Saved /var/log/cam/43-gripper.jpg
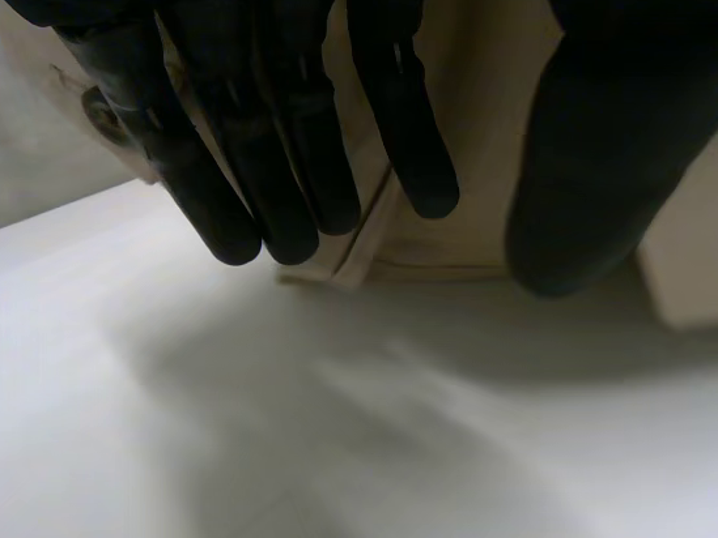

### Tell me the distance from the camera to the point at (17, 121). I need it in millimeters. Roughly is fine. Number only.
547

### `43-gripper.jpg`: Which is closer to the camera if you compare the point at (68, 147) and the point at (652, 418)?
point at (652, 418)

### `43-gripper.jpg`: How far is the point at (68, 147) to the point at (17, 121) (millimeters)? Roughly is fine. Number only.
52

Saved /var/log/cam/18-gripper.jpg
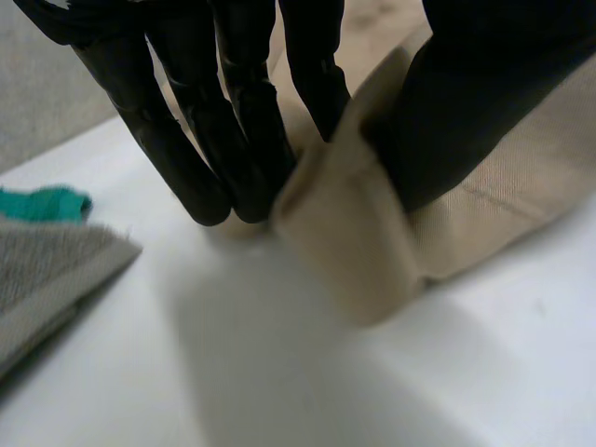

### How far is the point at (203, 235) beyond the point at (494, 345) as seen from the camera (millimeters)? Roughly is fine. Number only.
88

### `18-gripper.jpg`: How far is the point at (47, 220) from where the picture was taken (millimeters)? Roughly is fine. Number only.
273

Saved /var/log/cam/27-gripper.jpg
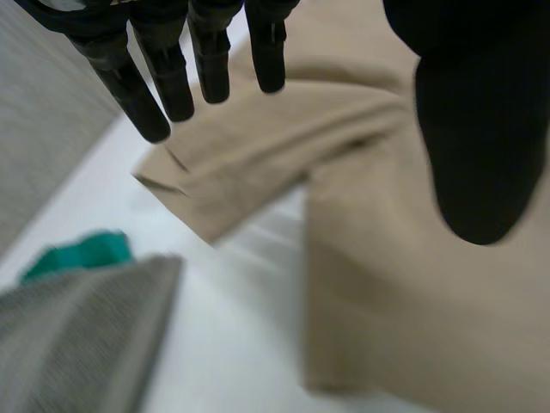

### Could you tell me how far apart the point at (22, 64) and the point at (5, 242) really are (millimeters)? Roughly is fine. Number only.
293

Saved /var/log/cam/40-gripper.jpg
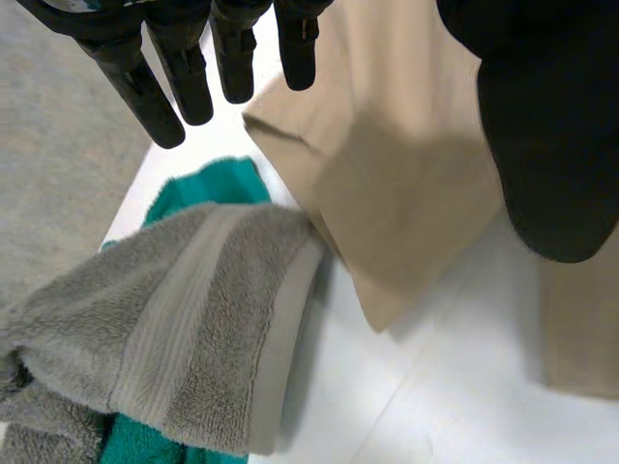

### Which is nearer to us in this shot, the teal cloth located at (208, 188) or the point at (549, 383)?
point at (549, 383)

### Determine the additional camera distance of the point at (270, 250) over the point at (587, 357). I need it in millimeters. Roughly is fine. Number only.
94

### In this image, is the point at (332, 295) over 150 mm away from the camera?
Yes.

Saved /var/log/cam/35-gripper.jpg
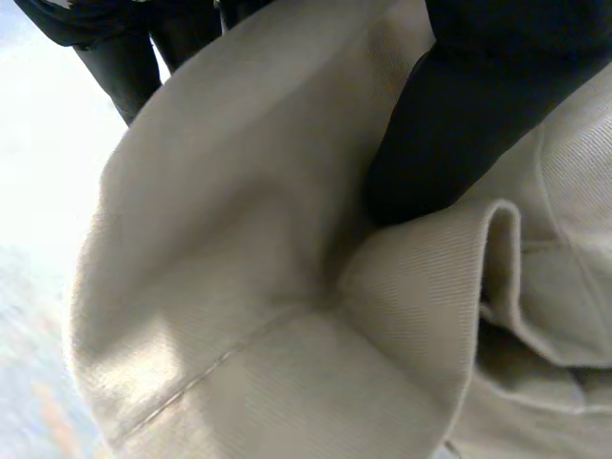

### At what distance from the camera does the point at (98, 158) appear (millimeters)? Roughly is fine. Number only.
603

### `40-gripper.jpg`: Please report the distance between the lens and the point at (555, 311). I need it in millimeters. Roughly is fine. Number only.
159

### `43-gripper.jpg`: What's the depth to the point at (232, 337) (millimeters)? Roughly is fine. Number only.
281

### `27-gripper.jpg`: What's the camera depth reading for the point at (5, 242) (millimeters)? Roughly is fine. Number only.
568

